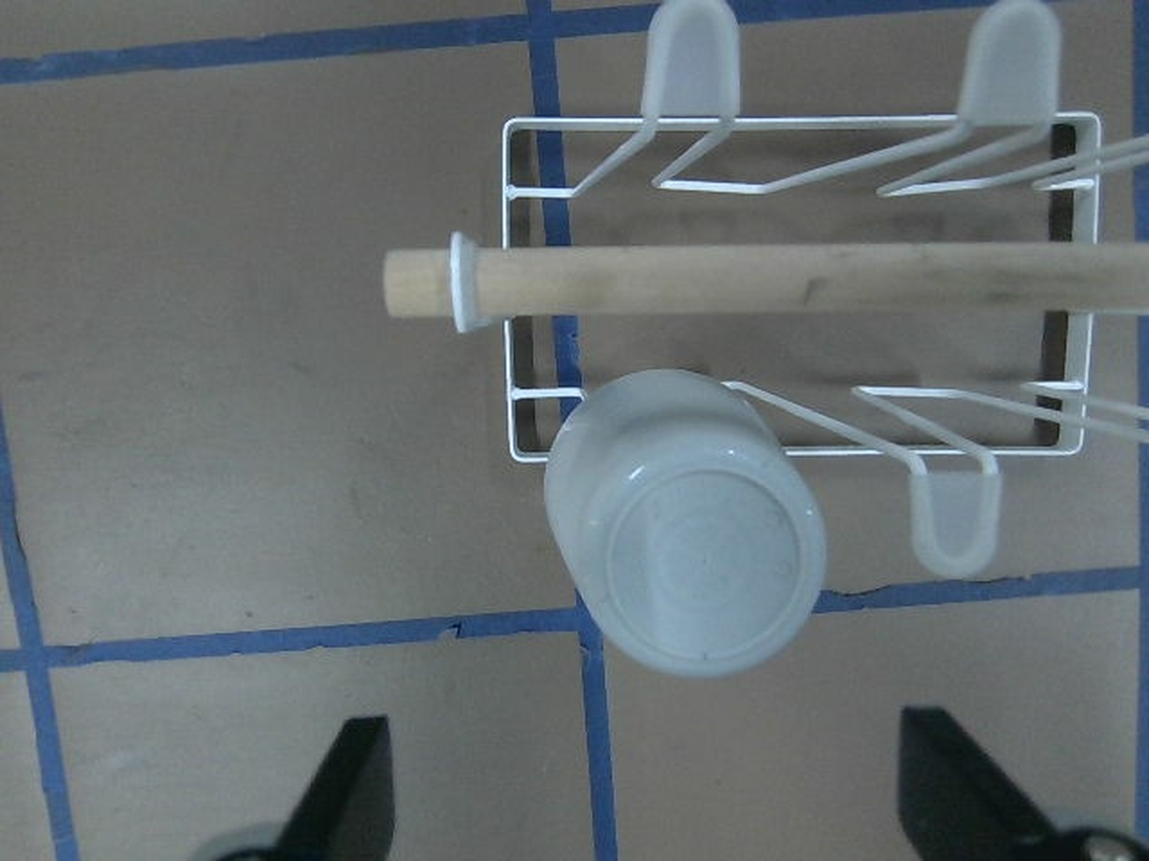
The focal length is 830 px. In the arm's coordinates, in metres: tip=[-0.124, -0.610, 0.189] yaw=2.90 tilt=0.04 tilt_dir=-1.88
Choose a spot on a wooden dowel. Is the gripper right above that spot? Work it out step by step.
Wooden dowel: at (939, 277)
Going straight down, the gripper lands at: (607, 537)
Offset right in the picture ≈ 0.061 m
Offset up in the picture ≈ 0.085 m
Picture right, in the arm's axes = (cos(yaw), sin(yaw)) = (cos(2.90), sin(2.90)) = (-0.971, 0.239)
Picture up, in the arm's axes = (-sin(yaw), cos(yaw)) = (-0.239, -0.971)
Move = offset right × picture right + offset up × picture up = 0.061 × (-0.971, 0.239) + 0.085 × (-0.239, -0.971) = (-0.080, -0.068) m
New position = tip + move = (-0.124, -0.610) + (-0.080, -0.068) = (-0.204, -0.678) m
Distance to move = √((-0.080)² + (-0.068)²) = 0.105 m
Lined up (within 0.02 m)? 0.105 ≥ 0.02, so no
